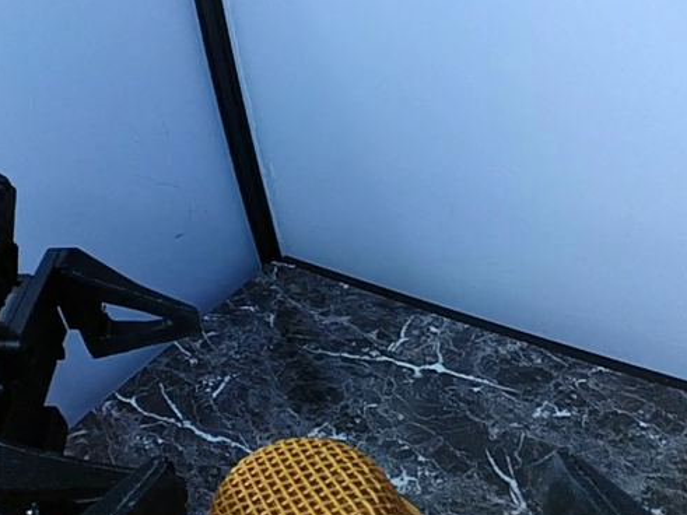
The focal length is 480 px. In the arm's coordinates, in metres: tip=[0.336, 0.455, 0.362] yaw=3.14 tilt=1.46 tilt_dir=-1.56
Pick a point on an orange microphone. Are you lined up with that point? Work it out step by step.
Orange microphone: pixel (308, 508)
Where the gripper would land if lowered vertically: (363, 487)
Offset right in the image ≈ -0.008 m
Offset up in the image ≈ -0.013 m
Image right, in the arm's axes = (cos(yaw), sin(yaw)) = (cos(3.14), sin(3.14)) = (-1.000, 0.002)
Image up, in the arm's axes = (-sin(yaw), cos(yaw)) = (-0.002, -1.000)
Move = offset right · image right + offset up · image up = -0.008 · (-1.000, 0.002) + (-0.013) · (-0.002, -1.000) = (0.008, 0.013) m
Goal = tip + move = (0.336, 0.455) + (0.008, 0.013) = (0.344, 0.468) m
Length of the move = √(0.008² + 0.013²) = 0.015 m
Lined up (within 0.02 m)? 0.015 < 0.02, so yes
